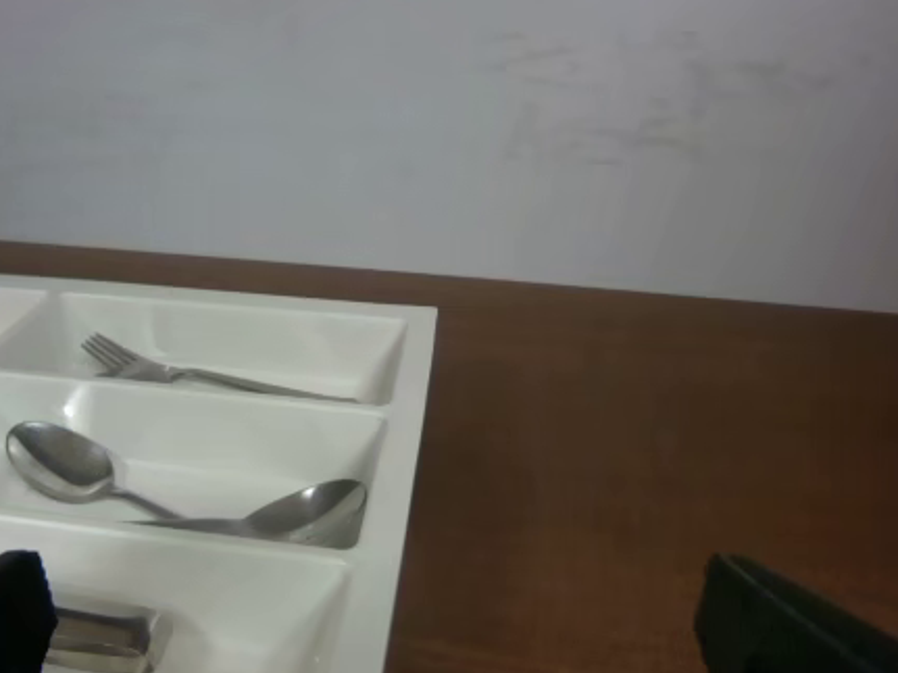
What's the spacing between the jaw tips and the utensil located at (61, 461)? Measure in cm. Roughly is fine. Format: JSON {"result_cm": 31}
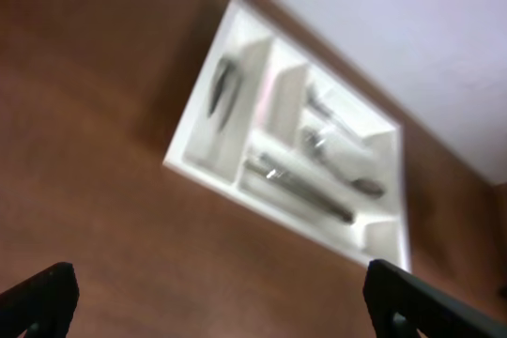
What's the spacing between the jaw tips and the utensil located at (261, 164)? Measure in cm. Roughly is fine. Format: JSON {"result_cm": 37}
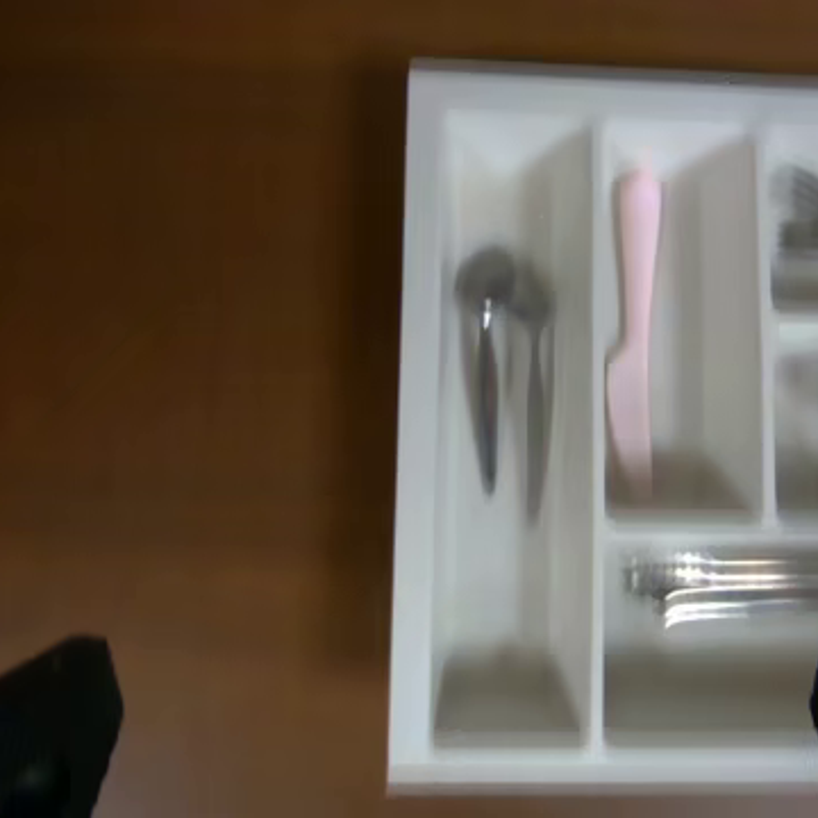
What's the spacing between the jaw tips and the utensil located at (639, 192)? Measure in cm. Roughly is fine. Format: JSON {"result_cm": 36}
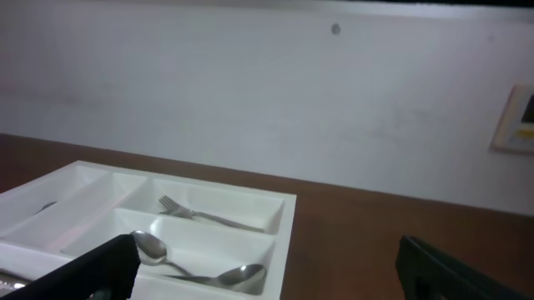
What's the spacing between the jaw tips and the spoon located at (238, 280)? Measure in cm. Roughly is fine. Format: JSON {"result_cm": 26}
